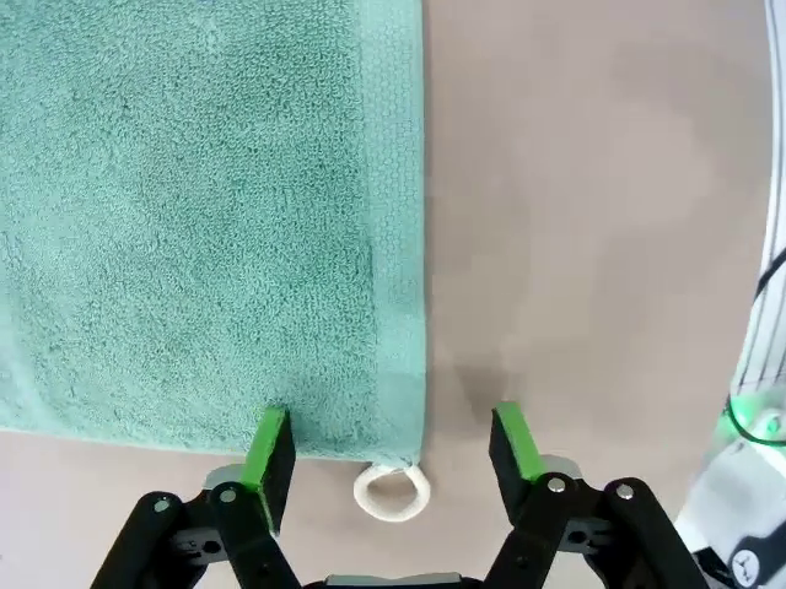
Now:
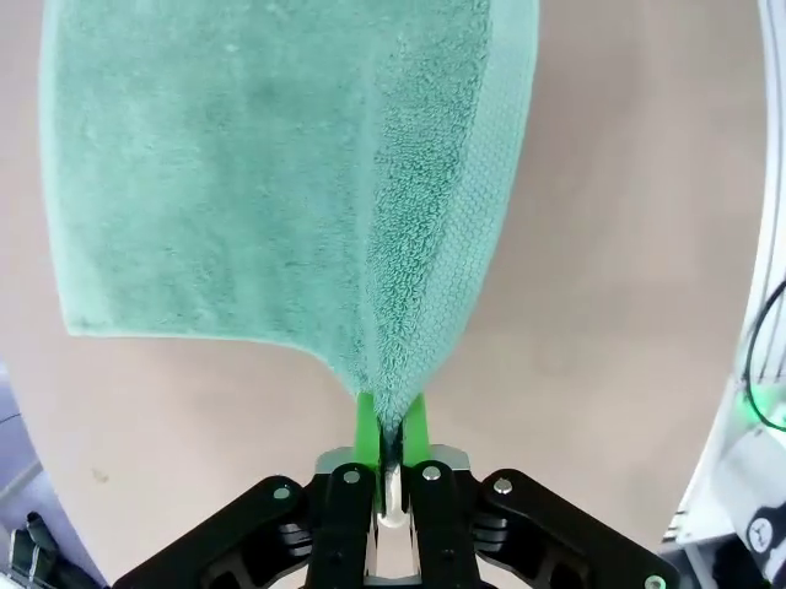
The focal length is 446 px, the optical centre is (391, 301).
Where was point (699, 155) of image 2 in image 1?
[675, 126]
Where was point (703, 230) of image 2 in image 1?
[683, 246]
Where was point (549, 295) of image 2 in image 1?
[434, 373]
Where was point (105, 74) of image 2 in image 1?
out of view
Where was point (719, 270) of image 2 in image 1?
[706, 303]
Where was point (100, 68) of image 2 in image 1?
out of view
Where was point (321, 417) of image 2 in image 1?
hidden
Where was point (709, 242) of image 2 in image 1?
[692, 264]
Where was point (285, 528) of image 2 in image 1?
on the gripper
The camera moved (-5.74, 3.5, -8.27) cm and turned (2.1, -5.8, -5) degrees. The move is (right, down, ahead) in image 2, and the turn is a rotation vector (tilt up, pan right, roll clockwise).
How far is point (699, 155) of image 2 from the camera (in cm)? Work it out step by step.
Same point in image 1: (675, 126)
Lens distortion: too large to triangulate
Depth ≈ 19.1 cm
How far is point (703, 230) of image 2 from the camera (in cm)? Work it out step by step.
Same point in image 1: (683, 246)
Lens distortion: too large to triangulate
Depth ≈ 20.4 cm
